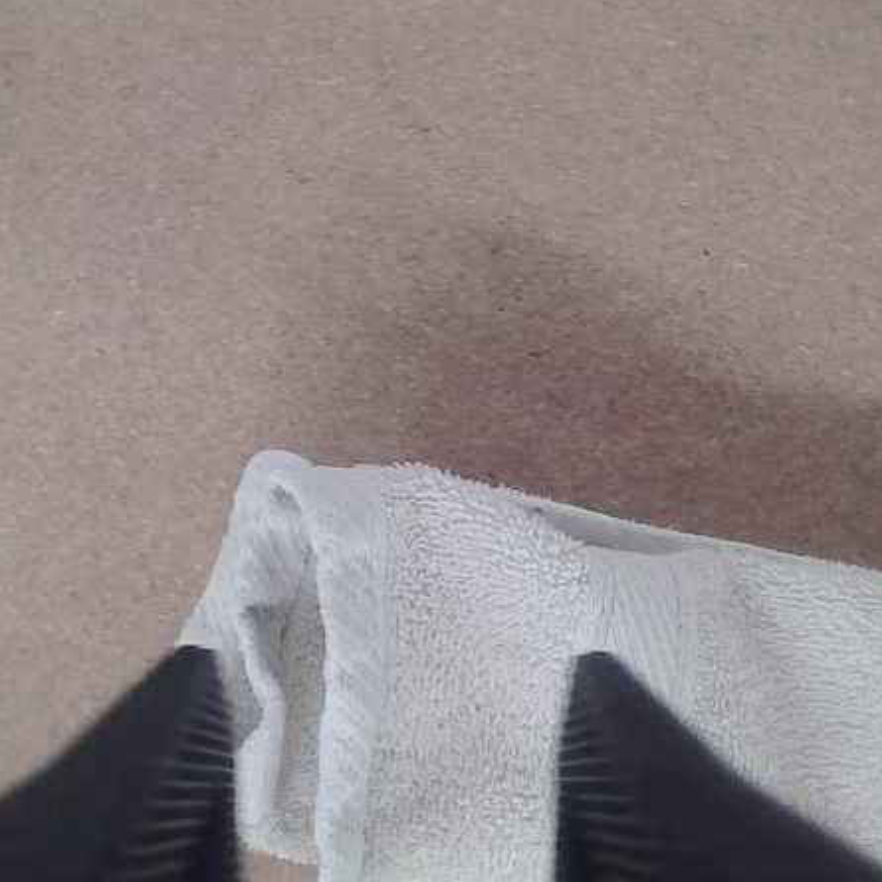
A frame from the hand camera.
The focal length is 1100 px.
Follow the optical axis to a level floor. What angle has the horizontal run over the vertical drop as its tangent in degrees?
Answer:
~9 deg
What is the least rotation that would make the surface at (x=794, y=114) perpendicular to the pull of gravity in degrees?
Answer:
~0 deg
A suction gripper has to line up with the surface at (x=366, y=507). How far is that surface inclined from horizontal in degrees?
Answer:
~13 deg
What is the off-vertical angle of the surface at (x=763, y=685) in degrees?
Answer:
~55 deg
